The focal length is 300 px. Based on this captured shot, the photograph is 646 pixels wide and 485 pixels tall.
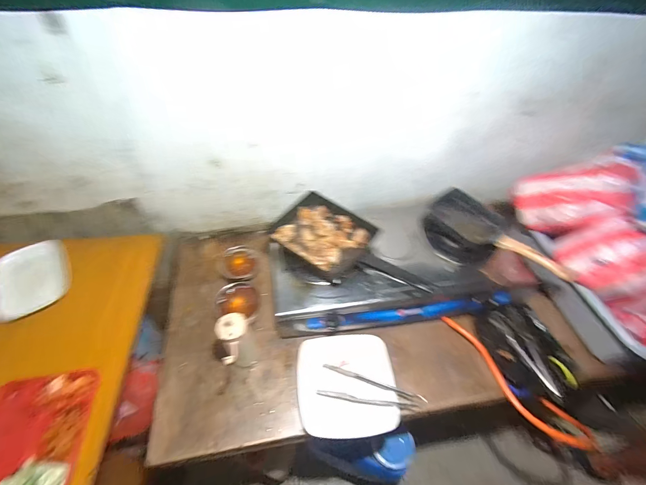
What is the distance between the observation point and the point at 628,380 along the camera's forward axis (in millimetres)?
944

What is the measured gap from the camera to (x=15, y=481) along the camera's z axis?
503 millimetres

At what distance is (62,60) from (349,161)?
719 mm

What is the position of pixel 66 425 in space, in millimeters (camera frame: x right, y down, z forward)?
(-481, 343, 567)

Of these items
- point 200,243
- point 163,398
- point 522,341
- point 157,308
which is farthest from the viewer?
point 157,308

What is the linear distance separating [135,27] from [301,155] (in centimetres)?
48.9

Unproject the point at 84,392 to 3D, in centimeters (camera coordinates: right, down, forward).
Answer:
(-48.9, 30.7, 61.8)

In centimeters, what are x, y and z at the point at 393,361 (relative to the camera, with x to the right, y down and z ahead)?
(17.2, 29.1, 74.0)

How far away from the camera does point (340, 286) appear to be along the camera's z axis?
0.769m

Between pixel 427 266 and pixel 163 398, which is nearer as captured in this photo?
pixel 163 398

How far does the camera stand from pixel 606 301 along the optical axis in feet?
2.372

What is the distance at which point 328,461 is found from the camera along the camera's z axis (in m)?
1.116

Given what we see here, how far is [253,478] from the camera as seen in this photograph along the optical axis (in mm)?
1090

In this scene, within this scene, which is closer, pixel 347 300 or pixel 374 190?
pixel 347 300

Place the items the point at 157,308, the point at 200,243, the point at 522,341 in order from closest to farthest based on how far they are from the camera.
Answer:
the point at 522,341, the point at 200,243, the point at 157,308

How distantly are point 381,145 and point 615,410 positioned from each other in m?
1.192

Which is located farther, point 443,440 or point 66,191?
point 443,440

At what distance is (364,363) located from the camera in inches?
29.03

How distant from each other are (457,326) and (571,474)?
0.879 m

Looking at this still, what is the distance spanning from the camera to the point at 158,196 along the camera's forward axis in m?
0.883

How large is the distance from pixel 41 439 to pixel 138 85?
2.435 feet

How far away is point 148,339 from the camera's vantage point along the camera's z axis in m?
1.112

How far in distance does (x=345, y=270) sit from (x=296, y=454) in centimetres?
81.6
